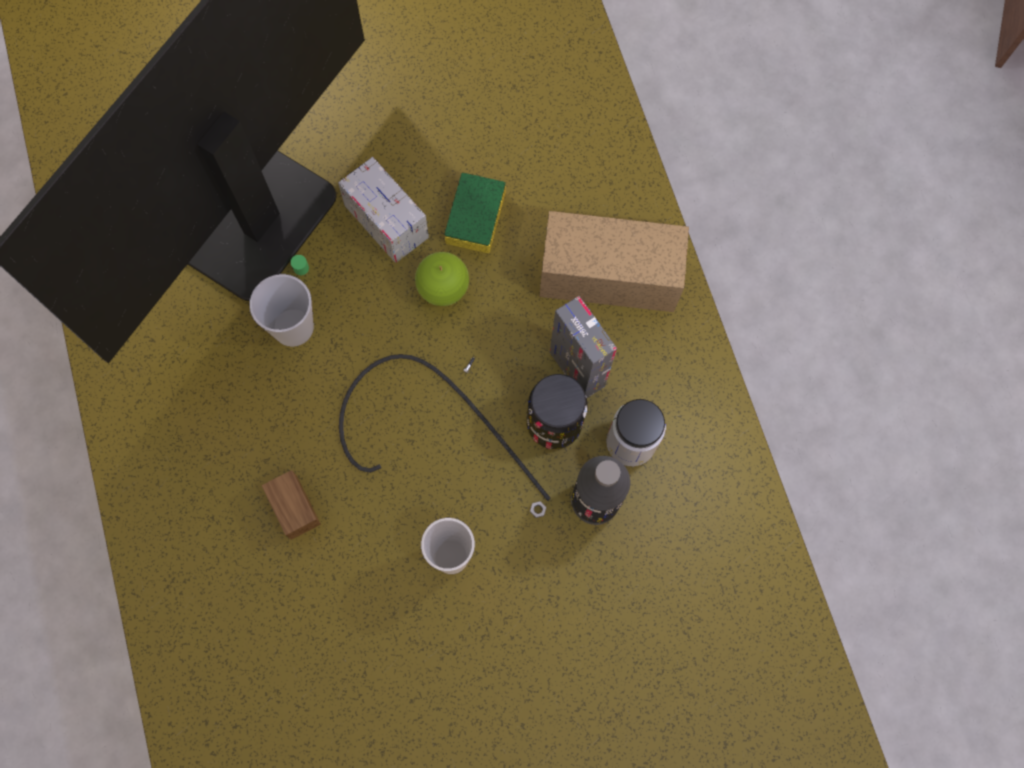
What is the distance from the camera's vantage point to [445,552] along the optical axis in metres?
1.546

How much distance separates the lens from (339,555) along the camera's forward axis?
5.076ft

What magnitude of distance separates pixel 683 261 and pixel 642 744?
648 millimetres

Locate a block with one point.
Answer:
(291, 505)

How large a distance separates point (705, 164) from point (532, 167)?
0.841m

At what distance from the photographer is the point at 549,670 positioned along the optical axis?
1507mm

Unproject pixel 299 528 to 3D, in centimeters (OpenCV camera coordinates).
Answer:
(-28.3, 19.3, 151.7)

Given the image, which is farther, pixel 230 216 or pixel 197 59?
pixel 230 216

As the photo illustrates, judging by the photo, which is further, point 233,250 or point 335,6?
point 233,250

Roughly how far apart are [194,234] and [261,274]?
13.8cm

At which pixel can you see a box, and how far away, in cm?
(614, 261), 156.9 cm

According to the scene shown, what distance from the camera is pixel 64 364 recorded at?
230.6 centimetres

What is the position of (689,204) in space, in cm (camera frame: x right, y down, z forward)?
(37.8, -38.2, 242.2)

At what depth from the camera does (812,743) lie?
1485mm

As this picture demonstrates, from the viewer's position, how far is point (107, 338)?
4.873 feet

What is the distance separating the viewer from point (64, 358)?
231.0 centimetres

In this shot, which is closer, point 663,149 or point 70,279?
point 70,279

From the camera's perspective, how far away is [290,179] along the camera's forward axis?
1694mm

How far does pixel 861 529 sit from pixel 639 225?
3.159 feet
